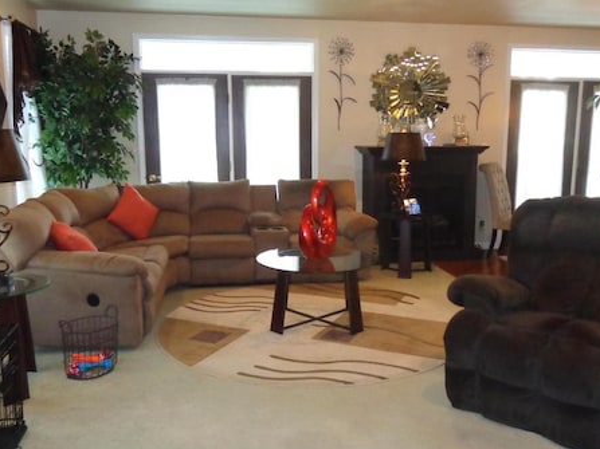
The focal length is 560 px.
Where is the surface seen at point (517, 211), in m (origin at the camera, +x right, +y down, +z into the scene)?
(1.27, -0.08, 3.23)

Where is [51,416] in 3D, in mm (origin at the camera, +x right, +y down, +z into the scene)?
(-1210, 936, 2763)

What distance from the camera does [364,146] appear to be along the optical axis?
6118 millimetres

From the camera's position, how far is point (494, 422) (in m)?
2.65

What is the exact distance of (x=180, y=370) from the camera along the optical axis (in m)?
3.29

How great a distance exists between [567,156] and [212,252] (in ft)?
15.1

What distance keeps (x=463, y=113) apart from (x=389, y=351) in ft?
13.0

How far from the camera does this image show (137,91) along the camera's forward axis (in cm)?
608

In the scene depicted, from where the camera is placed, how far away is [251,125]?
6357 mm

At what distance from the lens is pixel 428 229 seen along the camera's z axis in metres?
5.79

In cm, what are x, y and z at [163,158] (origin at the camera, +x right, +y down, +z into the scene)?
(-154, -74, 634)

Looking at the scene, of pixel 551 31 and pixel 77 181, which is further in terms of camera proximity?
pixel 551 31

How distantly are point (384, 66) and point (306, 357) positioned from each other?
4.04 m

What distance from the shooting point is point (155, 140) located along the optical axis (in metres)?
6.26

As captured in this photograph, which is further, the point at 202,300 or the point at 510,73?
the point at 510,73

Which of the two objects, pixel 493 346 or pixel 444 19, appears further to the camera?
pixel 444 19

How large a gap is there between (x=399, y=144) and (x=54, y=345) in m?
3.35

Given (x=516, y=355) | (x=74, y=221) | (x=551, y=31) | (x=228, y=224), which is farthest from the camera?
(x=551, y=31)

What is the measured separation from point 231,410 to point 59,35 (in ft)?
15.7

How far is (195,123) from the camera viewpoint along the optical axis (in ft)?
20.6

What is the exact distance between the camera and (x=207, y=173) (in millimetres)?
6416

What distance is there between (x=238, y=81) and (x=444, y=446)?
15.7 feet

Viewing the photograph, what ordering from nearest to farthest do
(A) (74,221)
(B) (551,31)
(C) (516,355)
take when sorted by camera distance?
(C) (516,355)
(A) (74,221)
(B) (551,31)
